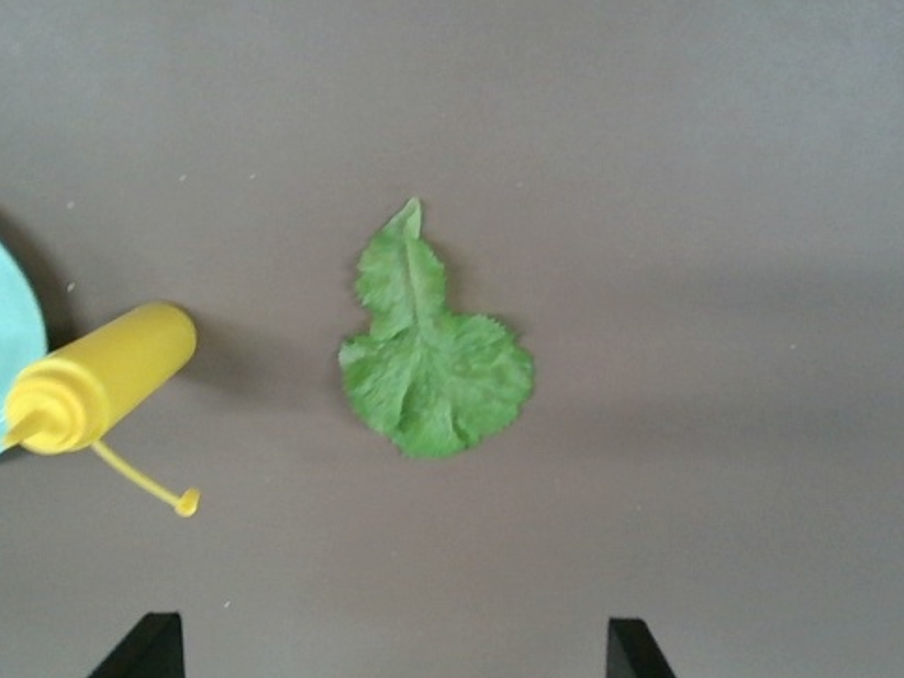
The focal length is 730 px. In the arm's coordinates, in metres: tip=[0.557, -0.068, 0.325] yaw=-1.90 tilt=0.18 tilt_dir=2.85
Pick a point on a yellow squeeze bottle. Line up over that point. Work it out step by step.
Yellow squeeze bottle: pixel (77, 391)
Where the gripper would land: (424, 322)
Offset right in the image: about -0.161 m
Offset up in the image: about 0.000 m
Image right, in the arm's axes = (cos(yaw), sin(yaw)) = (cos(-1.90), sin(-1.90)) = (-0.323, -0.946)
Image up, in the arm's axes = (-sin(yaw), cos(yaw)) = (0.946, -0.323)
Move = offset right * image right + offset up * image up = -0.161 * (-0.323, -0.946) + 0.000 * (0.946, -0.323) = (0.052, 0.152) m
Goal = tip + move = (0.557, -0.068) + (0.052, 0.152) = (0.609, 0.084) m
Length of the move = sqrt(0.052^2 + 0.152^2) = 0.161 m
Lined up before moving (within 0.02 m)? 0.161 >= 0.02, so no
